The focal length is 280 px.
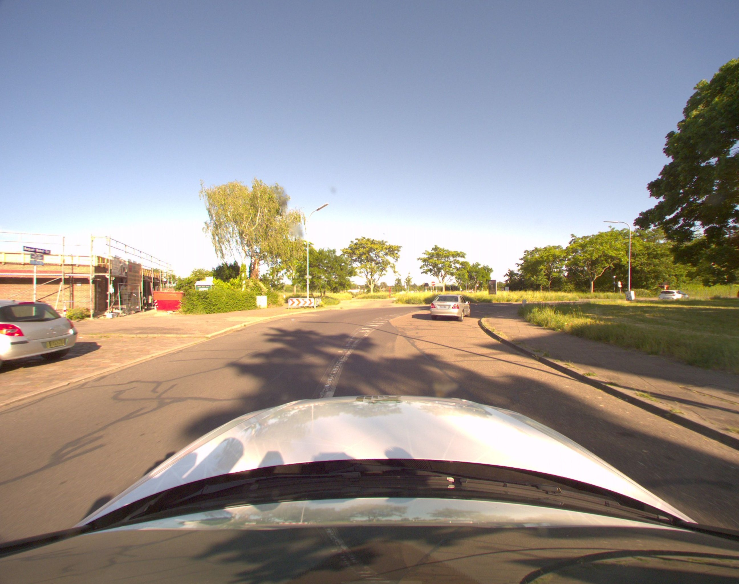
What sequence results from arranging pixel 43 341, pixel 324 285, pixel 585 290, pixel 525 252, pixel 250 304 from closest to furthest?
pixel 43 341 < pixel 250 304 < pixel 324 285 < pixel 585 290 < pixel 525 252

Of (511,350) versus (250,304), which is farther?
(250,304)

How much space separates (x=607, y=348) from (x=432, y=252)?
5663 centimetres

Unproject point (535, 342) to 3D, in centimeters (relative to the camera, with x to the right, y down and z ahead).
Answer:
(471, 149, 809)

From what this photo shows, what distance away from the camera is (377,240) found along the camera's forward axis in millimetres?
54607

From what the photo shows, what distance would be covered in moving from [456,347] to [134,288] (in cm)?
2228

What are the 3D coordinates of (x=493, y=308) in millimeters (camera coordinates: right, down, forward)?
(10264, 1572, 23937)

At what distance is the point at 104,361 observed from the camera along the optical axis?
669 centimetres

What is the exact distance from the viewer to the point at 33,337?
5864mm

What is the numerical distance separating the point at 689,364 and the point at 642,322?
6.65 m

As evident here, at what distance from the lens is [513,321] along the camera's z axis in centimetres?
1323

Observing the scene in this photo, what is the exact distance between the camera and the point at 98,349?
7.99 meters

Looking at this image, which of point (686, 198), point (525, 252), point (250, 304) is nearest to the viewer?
point (686, 198)

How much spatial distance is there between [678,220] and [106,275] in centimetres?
3380

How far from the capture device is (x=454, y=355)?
664 cm

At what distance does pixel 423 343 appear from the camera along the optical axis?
8.17 metres

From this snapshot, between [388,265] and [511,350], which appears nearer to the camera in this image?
[511,350]

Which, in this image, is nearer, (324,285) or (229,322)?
(229,322)

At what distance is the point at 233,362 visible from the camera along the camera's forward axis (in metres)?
6.26

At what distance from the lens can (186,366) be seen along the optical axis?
19.7 feet

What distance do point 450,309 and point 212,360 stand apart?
10716 millimetres

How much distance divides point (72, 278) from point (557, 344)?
2351cm

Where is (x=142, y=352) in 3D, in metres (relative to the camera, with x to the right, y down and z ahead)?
(-6.41, 1.70, 7.64)
